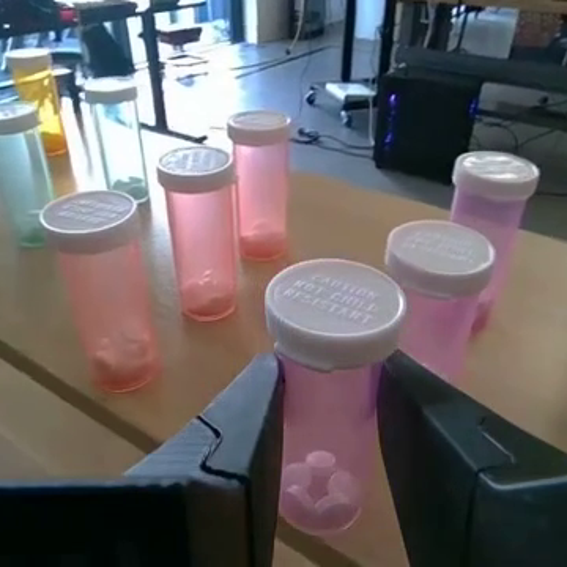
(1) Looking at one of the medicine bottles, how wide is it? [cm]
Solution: 2.3 cm
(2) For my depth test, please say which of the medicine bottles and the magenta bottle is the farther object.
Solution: The medicine bottles
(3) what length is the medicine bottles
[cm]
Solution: 6.5 cm
